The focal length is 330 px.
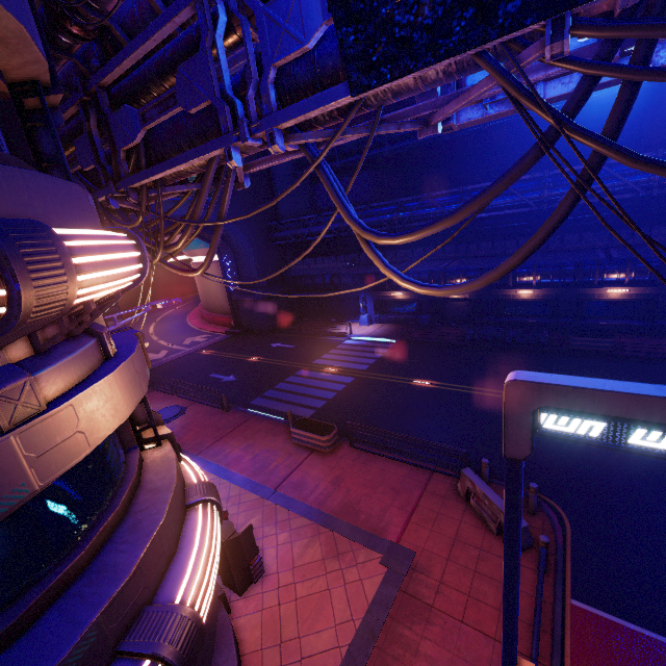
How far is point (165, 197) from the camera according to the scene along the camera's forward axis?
10586 mm

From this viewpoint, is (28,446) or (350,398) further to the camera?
(350,398)

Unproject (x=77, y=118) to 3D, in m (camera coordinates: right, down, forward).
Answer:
(-7.14, -6.01, 9.31)

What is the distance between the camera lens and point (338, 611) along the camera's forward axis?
832cm

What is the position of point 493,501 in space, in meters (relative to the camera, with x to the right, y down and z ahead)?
(4.71, 4.92, 9.75)

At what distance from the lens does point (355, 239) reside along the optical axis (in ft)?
100

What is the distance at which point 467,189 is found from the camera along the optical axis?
2420 cm

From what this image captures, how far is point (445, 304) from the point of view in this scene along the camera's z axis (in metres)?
28.4

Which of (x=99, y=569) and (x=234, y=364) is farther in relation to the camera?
(x=234, y=364)

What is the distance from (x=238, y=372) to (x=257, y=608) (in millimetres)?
17984

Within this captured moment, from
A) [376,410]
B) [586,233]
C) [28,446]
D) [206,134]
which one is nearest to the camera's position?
[28,446]

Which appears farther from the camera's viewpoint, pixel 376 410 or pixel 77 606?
pixel 376 410

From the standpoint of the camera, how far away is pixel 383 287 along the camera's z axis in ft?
103

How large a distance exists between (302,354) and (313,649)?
20382mm

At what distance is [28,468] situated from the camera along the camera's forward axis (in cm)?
313

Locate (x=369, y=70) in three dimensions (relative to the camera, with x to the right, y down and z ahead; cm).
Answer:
(47, -334, 423)

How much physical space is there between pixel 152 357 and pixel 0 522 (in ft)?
105

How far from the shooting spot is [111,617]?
384 centimetres

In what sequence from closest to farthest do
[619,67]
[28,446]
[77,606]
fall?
1. [28,446]
2. [619,67]
3. [77,606]

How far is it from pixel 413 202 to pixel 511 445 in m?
25.7

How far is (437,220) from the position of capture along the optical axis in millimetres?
5188

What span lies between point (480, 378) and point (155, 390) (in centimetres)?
2157

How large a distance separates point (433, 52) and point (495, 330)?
73.8 feet
